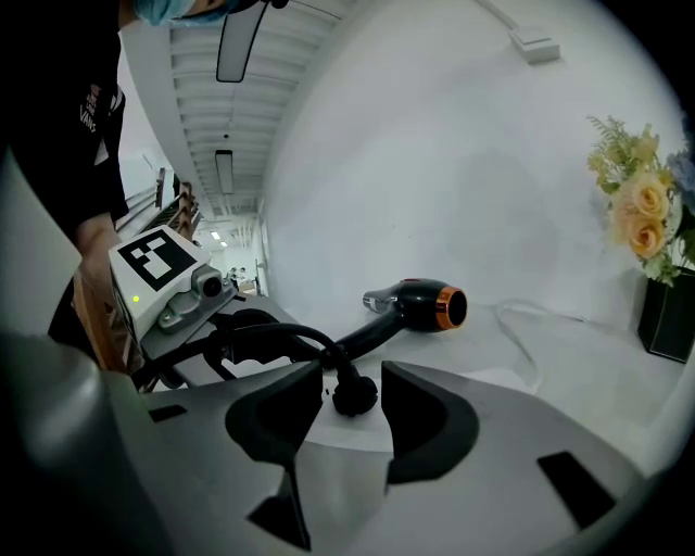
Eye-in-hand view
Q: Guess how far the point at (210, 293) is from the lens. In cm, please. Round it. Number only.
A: 12
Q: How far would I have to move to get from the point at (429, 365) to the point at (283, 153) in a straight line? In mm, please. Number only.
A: 2097
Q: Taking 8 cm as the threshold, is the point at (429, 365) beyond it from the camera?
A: yes
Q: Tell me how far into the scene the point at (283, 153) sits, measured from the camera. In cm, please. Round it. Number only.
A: 145
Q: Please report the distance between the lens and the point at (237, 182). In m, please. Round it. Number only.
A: 2.79
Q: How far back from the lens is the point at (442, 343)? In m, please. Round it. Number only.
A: 0.22
